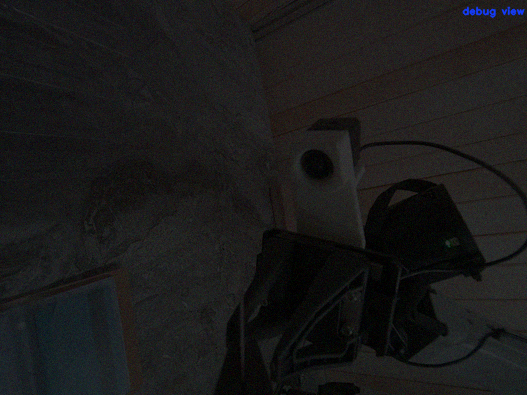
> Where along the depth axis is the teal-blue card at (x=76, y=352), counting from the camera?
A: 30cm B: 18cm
B
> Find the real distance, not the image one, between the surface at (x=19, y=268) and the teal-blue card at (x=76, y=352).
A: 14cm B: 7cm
B
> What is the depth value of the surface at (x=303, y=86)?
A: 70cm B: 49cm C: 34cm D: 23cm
A
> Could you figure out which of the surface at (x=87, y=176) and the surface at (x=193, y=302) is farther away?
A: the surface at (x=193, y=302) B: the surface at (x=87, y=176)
A
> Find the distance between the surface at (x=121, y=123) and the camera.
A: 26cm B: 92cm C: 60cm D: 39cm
A
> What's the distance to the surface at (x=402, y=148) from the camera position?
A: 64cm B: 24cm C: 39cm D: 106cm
A
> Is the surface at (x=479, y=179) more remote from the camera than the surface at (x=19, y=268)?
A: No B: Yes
B
